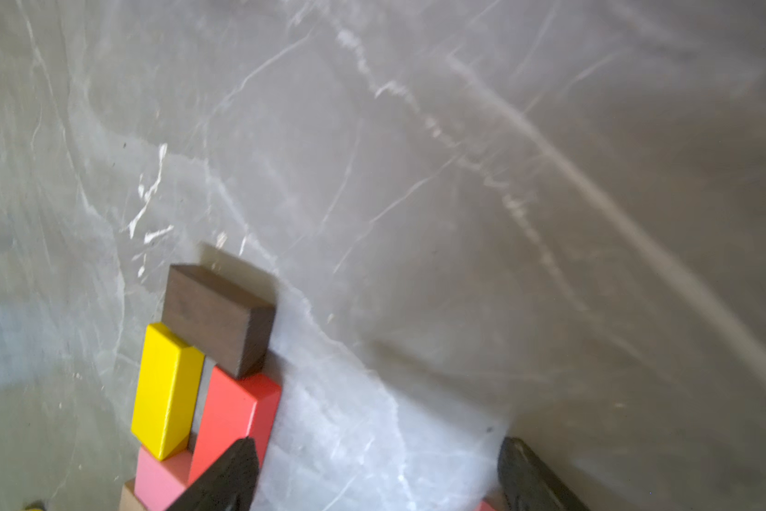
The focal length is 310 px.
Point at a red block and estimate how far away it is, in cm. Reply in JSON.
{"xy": [240, 402], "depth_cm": 12.9}
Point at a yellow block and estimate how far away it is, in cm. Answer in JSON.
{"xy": [172, 360], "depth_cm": 15.1}
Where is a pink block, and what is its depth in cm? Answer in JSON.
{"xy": [163, 477], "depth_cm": 15.7}
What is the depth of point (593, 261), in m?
0.088
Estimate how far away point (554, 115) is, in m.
0.091
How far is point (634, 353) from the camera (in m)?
0.084
